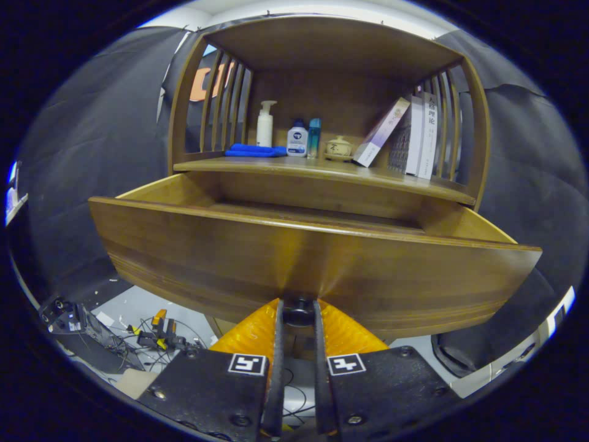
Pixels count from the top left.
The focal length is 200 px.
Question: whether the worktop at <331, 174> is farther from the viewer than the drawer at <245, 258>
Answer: yes

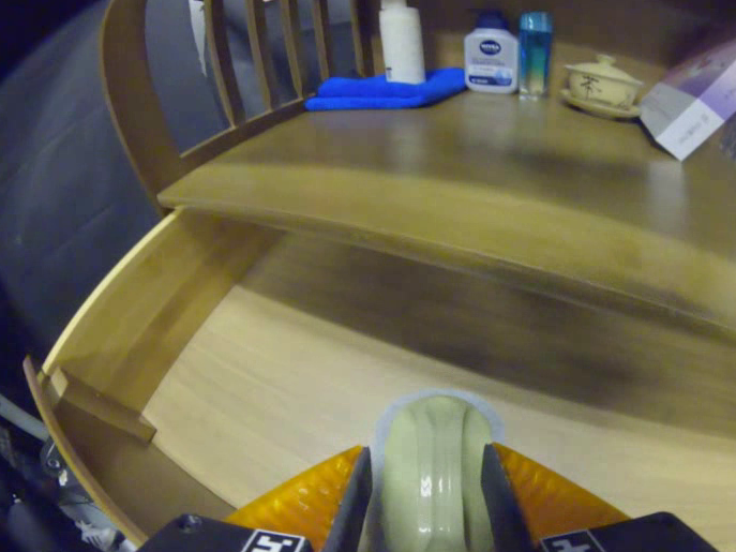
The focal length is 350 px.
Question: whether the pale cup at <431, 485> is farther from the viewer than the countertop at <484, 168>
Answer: no

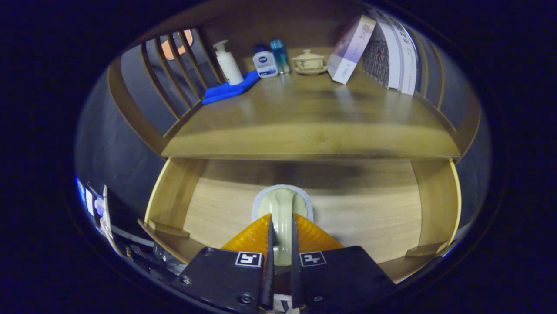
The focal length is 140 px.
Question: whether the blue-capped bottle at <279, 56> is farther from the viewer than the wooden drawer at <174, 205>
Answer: yes

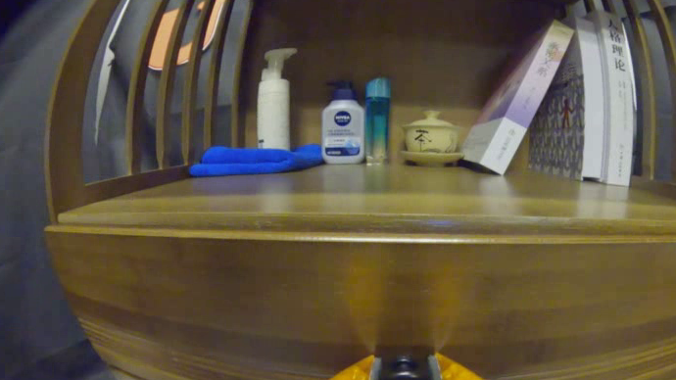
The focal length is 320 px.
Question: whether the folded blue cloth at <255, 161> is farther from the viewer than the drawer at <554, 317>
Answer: yes

